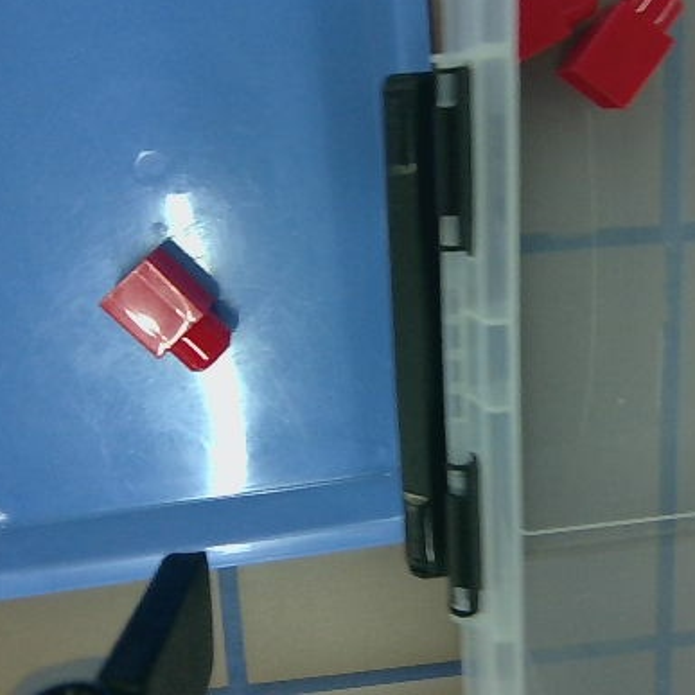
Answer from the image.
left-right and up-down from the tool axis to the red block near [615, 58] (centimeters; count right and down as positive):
8.2, -12.5
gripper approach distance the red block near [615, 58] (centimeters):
22.1
